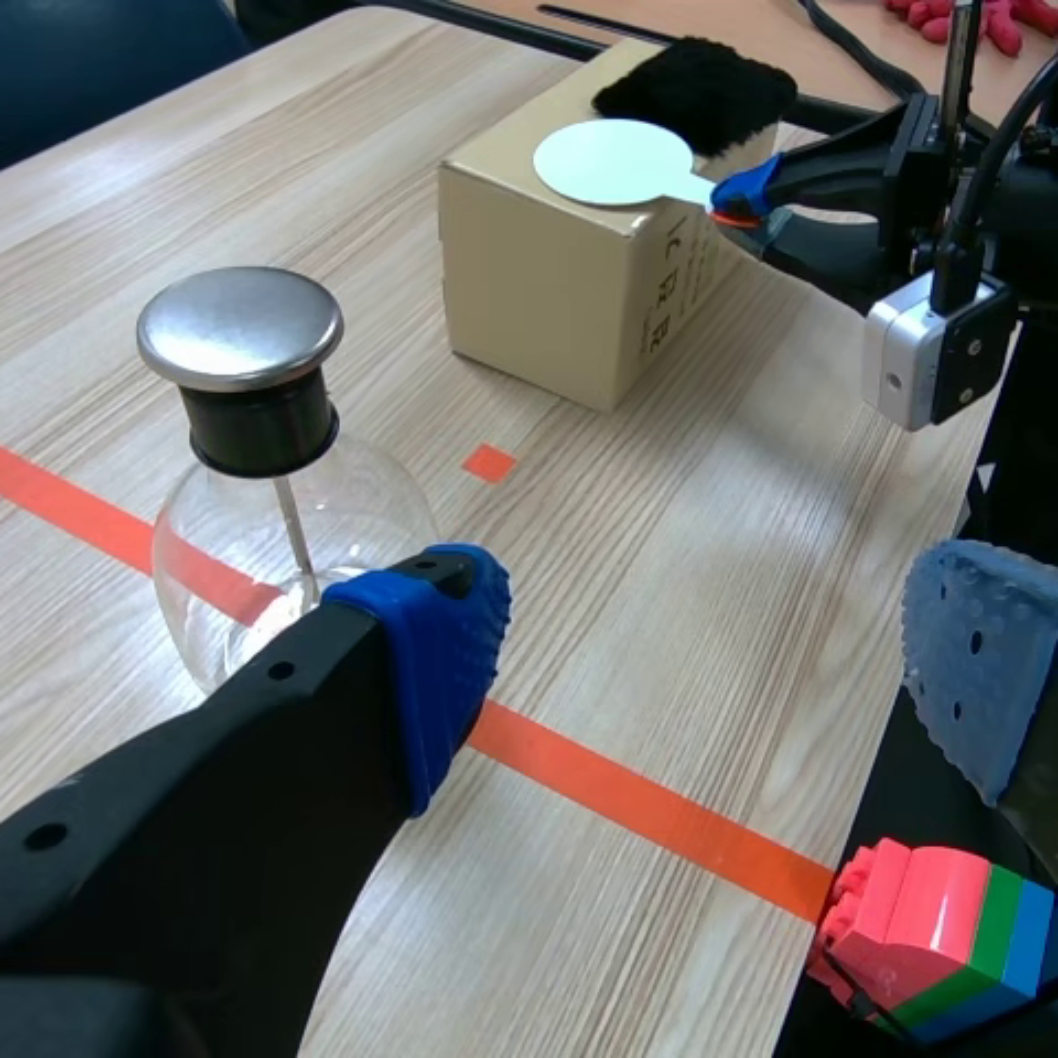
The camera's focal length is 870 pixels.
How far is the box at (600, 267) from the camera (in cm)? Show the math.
Actual size ~ 13.4 cm
Endpoints: (503, 119), (659, 356)
Size in the image = sqrt((659 - 503)**2 + (356 - 119)**2) = 284 px
Distance from the camera = focal length * actual size / size in the image = 870 * 13.4 / 284 = 41.0 cm
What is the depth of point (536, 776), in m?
0.31
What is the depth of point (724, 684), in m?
0.34
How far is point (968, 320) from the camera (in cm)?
25.9
